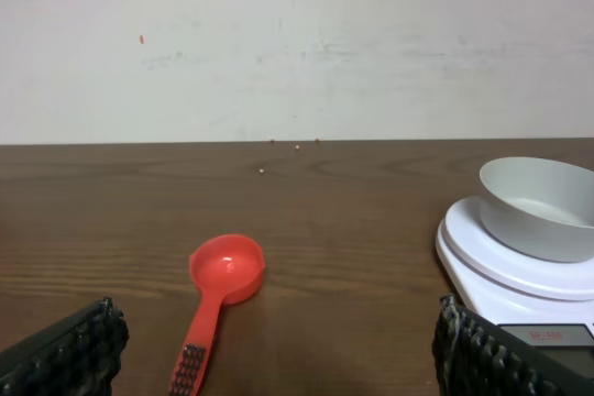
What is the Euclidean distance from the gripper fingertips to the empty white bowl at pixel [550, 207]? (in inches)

14.7 inches.

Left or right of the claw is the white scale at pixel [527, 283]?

Right.

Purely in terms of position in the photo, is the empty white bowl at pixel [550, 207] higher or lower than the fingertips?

Higher.

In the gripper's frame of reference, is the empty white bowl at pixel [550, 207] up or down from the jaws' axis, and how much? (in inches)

Down 3.6 inches.

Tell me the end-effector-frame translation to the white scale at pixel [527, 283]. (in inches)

Right 7.6 inches, down 4.3 inches, forward 5.9 inches.

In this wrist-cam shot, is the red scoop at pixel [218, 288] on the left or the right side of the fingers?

Left.

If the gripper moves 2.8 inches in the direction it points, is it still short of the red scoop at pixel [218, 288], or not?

Yes.

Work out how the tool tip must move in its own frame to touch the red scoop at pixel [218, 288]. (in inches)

Left 2.2 inches, down 5.2 inches, forward 6.8 inches.

